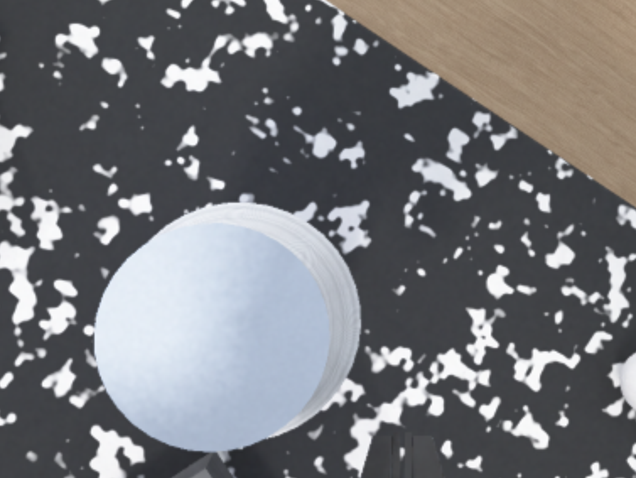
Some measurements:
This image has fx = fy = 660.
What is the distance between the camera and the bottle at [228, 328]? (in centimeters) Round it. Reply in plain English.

From where the picture was taken, the bottle at [228, 328] is about 9 cm away.

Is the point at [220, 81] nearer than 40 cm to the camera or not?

Yep.

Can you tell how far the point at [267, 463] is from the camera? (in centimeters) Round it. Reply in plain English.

Along the camera's viewing axis, the point at [267, 463] is 23 cm out.

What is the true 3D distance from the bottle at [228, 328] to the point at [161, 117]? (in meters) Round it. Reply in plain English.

The straight-line distance between the bottle at [228, 328] and the point at [161, 117] is 0.17 m.

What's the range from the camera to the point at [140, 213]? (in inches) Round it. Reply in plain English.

The camera is separated from the point at [140, 213] by 9 in.

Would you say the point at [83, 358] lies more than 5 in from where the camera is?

Yep.

